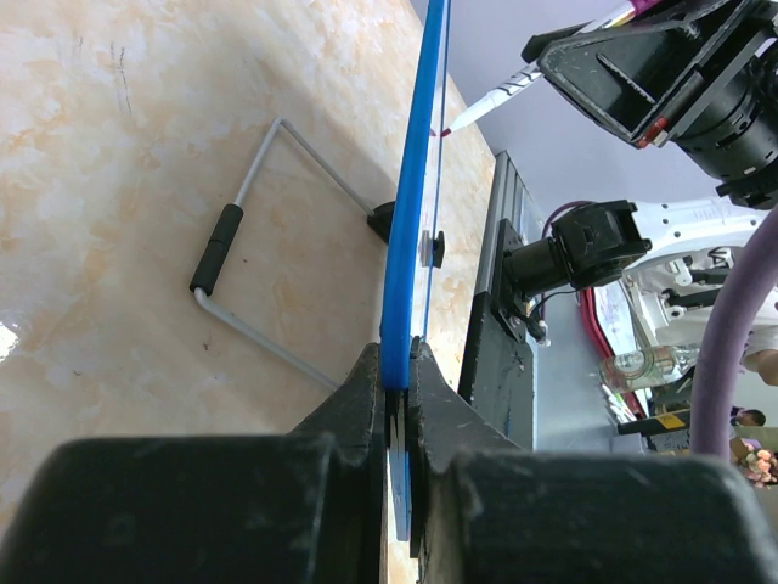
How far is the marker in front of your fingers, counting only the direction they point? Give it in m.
Still 0.210 m.

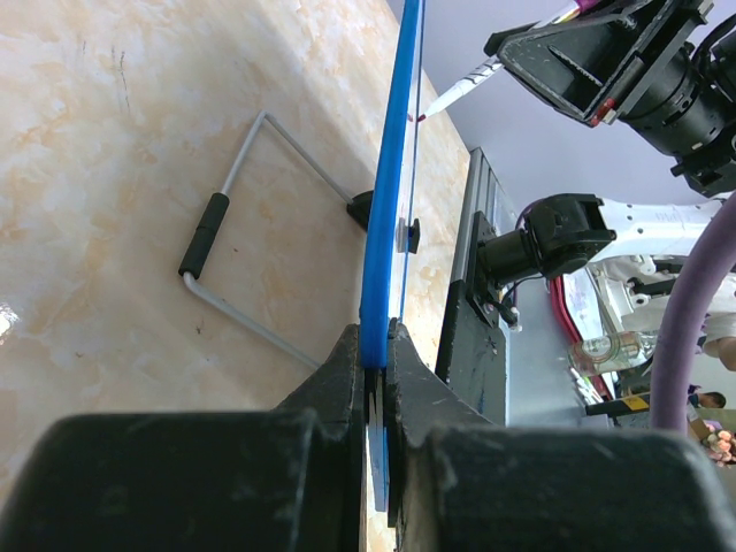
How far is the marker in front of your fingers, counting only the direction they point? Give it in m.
Still 0.221 m.

